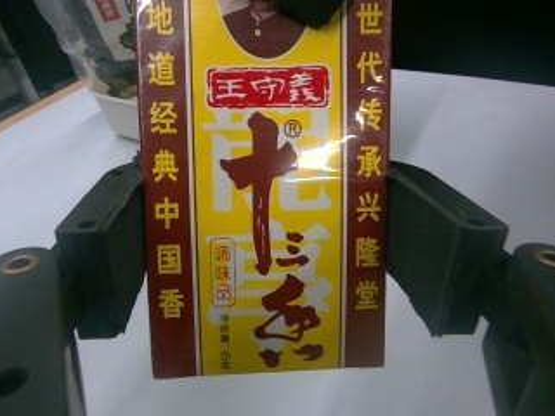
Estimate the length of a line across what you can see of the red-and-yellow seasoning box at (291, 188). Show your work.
Real size ≈ 5.4 cm
Edges: (146, 188), (385, 188)
Size in the image = 385 - 146 = 239 px
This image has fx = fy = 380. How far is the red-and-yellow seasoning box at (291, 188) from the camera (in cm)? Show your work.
Depth = focal length × real size / size in the image = 380 × 5.4 / 239 = 8.6 cm
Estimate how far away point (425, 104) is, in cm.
35.0
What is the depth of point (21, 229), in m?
0.281
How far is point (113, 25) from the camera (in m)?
0.300
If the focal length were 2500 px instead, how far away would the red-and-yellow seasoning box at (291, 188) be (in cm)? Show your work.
Depth = focal length × real size / size in the image = 2500 × 5.4 / 239 = 56.5 cm
